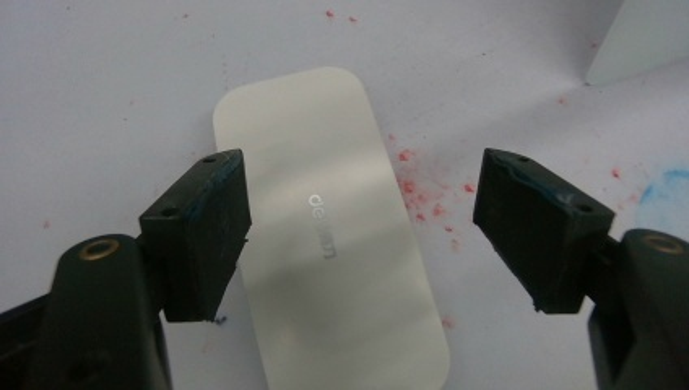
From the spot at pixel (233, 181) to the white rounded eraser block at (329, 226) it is 6.2 centimeters.
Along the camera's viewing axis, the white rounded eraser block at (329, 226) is 15.1 centimeters out.
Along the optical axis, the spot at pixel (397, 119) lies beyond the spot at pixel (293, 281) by 2.3 centimeters.
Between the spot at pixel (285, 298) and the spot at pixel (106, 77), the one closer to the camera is the spot at pixel (285, 298).
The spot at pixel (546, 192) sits 8.0 centimeters from the camera.
